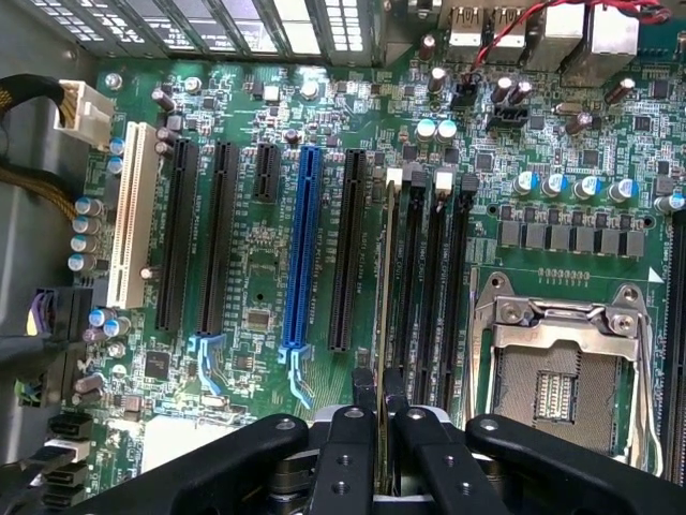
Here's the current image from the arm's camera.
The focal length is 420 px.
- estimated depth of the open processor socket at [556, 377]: 18.0cm
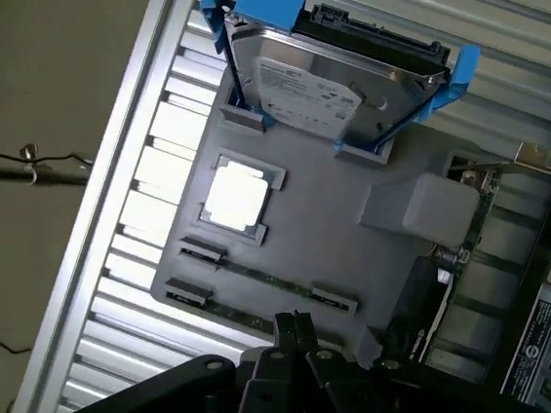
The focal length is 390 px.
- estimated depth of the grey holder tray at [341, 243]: 31.2cm
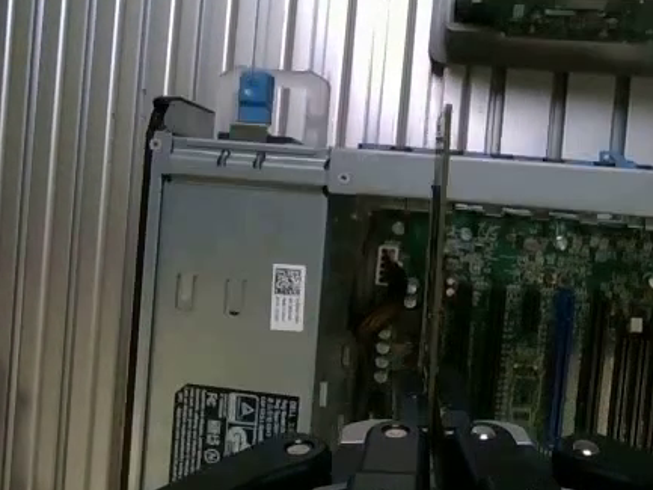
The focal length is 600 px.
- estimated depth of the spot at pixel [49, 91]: 42.8cm
